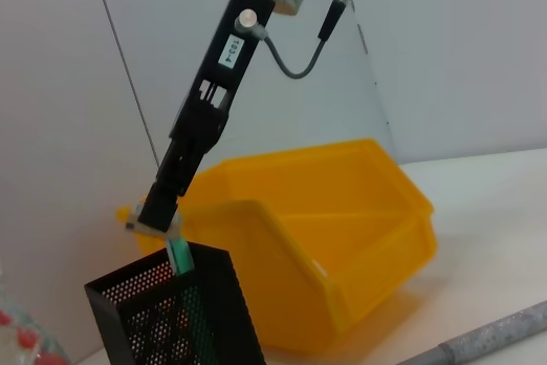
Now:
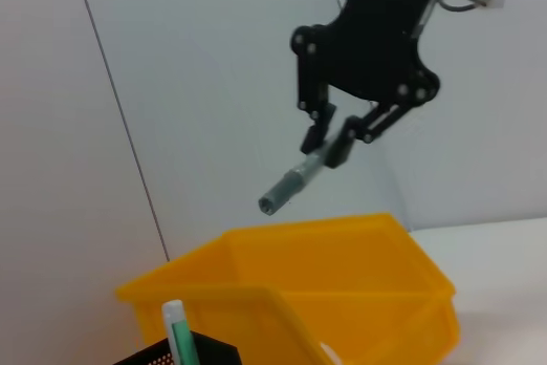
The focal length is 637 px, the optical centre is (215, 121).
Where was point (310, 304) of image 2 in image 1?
[298, 225]
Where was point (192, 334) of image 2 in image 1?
[187, 243]
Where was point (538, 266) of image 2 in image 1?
[515, 192]
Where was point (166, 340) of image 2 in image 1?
[164, 250]
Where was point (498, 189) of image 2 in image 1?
[483, 122]
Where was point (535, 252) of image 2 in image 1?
[514, 180]
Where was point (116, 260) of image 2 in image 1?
[116, 185]
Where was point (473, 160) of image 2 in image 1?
[460, 95]
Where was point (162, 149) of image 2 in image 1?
[159, 81]
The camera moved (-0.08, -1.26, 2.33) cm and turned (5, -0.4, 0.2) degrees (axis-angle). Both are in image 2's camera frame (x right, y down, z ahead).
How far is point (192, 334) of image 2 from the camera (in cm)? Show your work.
In image 1: (187, 243)
Lens distortion: small
Without the rotation = (187, 243) rotated by (-5, 0.4, -0.2) degrees = (191, 302)
Parallax in y = 302 - 334 = -32 px
Pixels from centre = 302 - 121 = 181 px
Depth = (focal length * move down - pixels from centre * move ahead) / parallax = (637 * (-1.26) - 181 * 2.33) / (-32) = (-802.62 - 421.73) / (-32) = -1224.35 / (-32) = 38.3 cm
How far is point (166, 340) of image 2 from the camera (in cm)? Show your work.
In image 1: (164, 250)
Lens distortion: small
Without the rotation = (164, 250) rotated by (-5, 0.4, -0.2) degrees = (168, 309)
Parallax in y = 309 - 340 = -31 px
Pixels from centre = 309 - 121 = 188 px
Depth = (focal length * move down - pixels from centre * move ahead) / parallax = (637 * (-1.26) - 188 * 2.33) / (-31) = (-802.62 - 438.04) / (-31) = -1240.66 / (-31) = 40.0 cm
